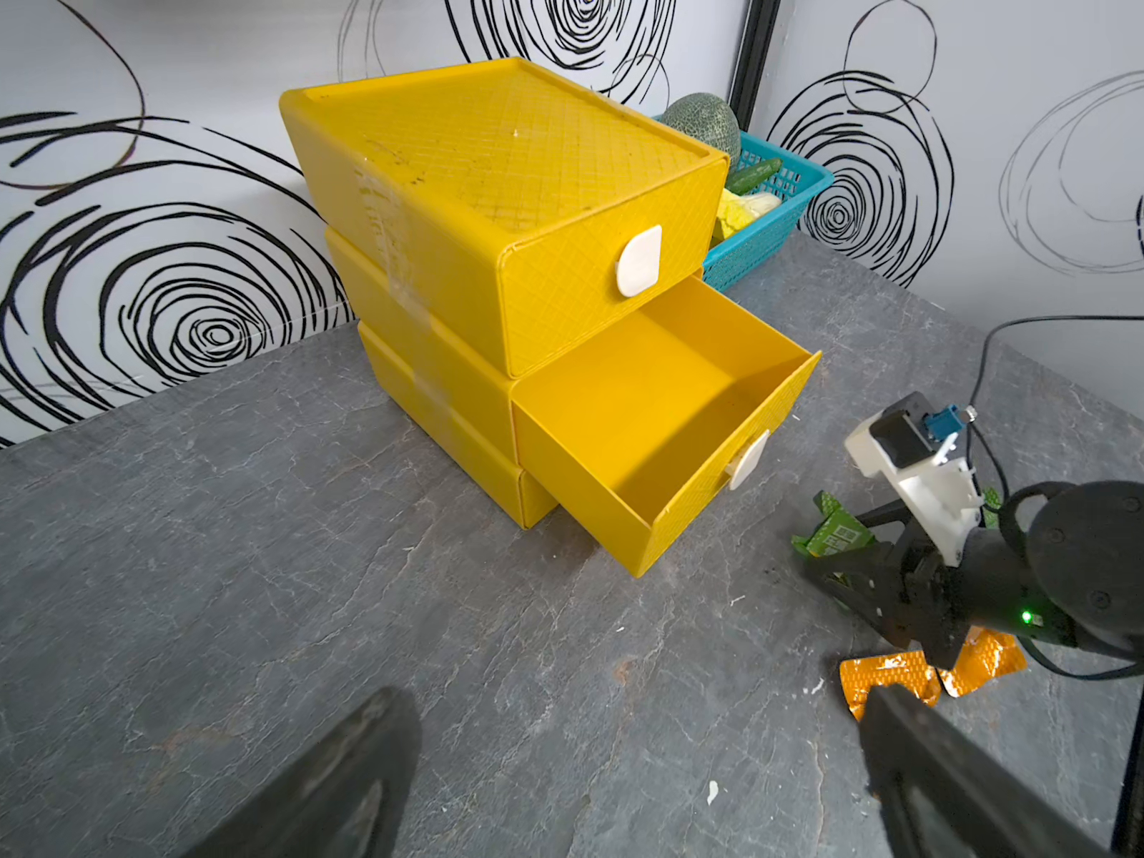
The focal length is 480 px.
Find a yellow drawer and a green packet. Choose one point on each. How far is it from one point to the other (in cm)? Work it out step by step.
Yellow drawer: at (639, 415), depth ≈ 35.5 cm
Green packet: at (839, 534), depth ≈ 36.6 cm
Gap in the image plane ≈ 17.5 cm
Depth gap = 36.6 - 35.5 = 1.1 cm
Distance = √(gap in the image plane² + depth gap²) = √(17.5² + 1.1²) = 17.5 cm
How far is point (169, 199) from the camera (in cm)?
38.2
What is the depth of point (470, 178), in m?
0.252
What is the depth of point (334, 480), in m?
0.384
